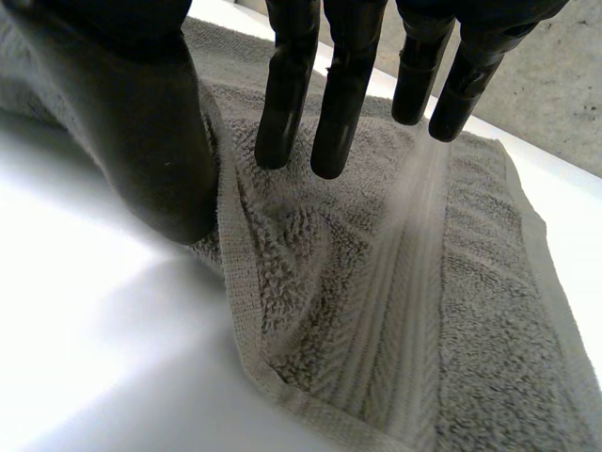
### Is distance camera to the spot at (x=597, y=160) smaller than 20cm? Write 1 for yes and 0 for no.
0

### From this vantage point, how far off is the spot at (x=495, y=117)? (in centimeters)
60.4cm

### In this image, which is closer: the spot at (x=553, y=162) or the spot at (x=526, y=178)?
the spot at (x=526, y=178)

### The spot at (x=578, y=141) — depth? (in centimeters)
54.2cm

